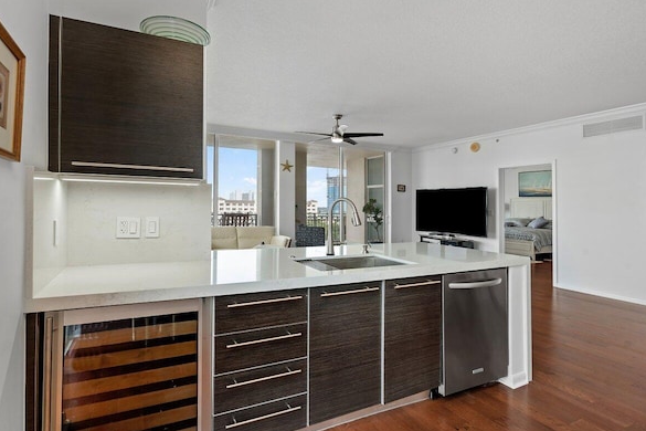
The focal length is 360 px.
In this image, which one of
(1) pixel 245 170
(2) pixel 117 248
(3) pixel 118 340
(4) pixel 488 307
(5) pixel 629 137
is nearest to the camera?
(3) pixel 118 340

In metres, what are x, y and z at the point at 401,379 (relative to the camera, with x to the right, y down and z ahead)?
(0.43, 0.91, 2.03)

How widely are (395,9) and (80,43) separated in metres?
1.89

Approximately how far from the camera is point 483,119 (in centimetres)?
548

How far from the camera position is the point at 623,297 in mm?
4770

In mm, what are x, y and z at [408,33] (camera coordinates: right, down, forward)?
(646, -1387, 2777)

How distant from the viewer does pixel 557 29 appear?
2.68 meters

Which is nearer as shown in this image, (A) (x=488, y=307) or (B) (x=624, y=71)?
(A) (x=488, y=307)

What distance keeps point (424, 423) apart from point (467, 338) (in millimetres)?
549

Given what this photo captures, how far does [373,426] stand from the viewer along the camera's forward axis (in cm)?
196

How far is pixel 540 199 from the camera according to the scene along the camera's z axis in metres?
9.15

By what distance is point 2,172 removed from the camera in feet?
3.47

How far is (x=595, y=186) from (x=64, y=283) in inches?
236

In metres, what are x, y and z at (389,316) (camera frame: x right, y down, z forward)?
(0.35, 0.54, 1.96)

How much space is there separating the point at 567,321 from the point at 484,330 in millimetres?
2281

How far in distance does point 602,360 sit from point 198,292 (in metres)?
3.14

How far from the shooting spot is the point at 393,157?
798 cm

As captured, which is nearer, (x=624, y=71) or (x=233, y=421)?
(x=233, y=421)

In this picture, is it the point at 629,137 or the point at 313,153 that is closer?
the point at 629,137

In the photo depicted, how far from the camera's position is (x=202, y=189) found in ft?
6.82

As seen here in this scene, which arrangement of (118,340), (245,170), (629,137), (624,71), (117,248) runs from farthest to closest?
(245,170) > (629,137) > (624,71) > (117,248) > (118,340)

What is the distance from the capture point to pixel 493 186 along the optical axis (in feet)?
21.4

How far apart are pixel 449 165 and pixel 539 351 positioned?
4.90 metres
